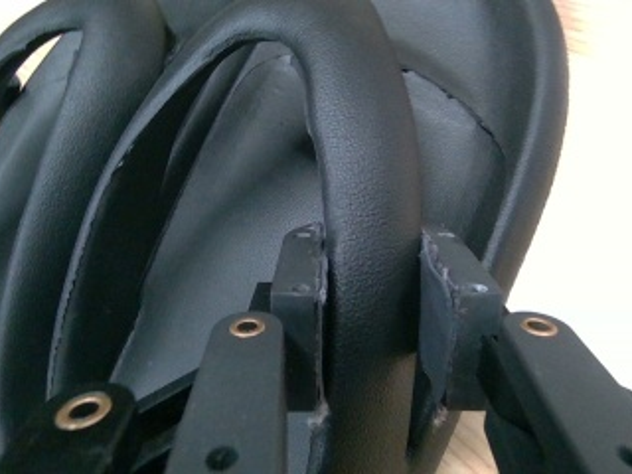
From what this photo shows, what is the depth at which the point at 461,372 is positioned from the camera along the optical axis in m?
0.071

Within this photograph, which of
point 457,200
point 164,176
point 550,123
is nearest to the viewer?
point 550,123

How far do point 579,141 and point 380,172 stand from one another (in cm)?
8.7

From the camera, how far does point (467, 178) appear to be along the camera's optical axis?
4.65 inches

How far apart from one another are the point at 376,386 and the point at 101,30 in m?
0.113

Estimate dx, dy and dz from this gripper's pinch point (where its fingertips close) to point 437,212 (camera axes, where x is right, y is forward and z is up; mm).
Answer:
(21, 9, 13)

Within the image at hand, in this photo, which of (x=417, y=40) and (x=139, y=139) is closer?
(x=139, y=139)

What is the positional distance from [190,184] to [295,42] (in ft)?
0.280

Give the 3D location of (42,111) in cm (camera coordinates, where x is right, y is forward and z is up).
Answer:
(-11.6, 18.6, 5.3)

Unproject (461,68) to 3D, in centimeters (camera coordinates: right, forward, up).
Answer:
(4.4, 12.9, 5.2)

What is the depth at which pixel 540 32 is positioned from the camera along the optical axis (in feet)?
0.350

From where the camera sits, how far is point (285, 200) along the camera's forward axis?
0.490ft

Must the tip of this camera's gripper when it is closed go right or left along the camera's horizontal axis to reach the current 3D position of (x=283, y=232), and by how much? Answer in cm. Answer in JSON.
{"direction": "left", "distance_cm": 2.4}

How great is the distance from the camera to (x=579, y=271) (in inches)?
4.73

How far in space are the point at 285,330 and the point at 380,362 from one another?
0.83 inches

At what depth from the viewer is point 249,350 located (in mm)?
64

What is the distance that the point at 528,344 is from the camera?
0.205 feet

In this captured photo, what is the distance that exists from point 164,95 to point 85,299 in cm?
6.1

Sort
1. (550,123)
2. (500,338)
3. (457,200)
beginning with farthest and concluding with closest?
(457,200) → (550,123) → (500,338)

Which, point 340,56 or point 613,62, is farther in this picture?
point 613,62

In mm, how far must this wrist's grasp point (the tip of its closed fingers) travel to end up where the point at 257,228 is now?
50

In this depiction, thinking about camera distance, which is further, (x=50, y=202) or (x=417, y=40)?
(x=417, y=40)

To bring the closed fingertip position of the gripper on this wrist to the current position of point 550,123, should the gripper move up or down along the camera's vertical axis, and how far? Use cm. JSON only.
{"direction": "up", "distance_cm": 3.3}

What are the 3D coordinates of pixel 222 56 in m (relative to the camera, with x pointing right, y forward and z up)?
(-0.022, 0.104, 0.043)

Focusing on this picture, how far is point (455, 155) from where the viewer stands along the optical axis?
12.3 cm

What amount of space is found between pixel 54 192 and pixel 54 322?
1.44 inches

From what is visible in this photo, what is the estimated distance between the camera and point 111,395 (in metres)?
0.060
